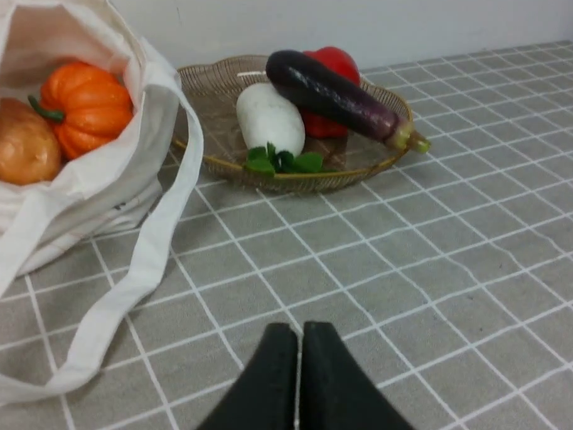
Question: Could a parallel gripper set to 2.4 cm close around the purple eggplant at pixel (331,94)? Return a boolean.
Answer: false

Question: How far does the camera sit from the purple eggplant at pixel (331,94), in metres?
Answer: about 0.495 m

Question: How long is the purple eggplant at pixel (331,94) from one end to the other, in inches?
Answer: about 5.8 in

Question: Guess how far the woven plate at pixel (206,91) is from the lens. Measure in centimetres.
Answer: about 58.9 cm

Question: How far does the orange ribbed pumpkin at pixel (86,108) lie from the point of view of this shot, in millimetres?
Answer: about 441 mm

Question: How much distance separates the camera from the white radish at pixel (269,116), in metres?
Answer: about 0.488 m

